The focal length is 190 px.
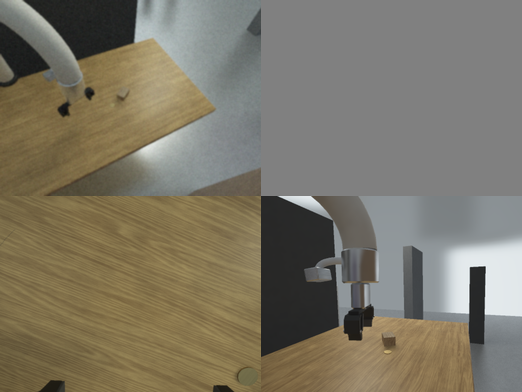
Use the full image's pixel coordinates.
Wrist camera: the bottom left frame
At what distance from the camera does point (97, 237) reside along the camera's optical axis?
0.644 feet

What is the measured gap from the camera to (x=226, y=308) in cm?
20.5

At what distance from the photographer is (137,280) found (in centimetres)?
20.2

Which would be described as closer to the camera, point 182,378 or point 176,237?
point 176,237

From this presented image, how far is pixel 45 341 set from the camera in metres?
0.213

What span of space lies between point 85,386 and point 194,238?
200 mm

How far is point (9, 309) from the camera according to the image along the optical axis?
0.685ft

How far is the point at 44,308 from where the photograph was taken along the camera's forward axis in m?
0.208

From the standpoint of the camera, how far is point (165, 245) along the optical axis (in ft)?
0.645

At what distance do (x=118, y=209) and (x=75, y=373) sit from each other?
18.2cm

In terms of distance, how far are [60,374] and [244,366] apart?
206mm

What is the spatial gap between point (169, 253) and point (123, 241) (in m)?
0.048

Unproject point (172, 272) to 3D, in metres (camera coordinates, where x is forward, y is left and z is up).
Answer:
(0.200, -0.044, 0.023)

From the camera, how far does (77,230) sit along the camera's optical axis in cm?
19.6

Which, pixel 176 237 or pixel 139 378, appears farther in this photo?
pixel 139 378

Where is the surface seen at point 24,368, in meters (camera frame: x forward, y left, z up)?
(0.218, 0.120, -0.083)
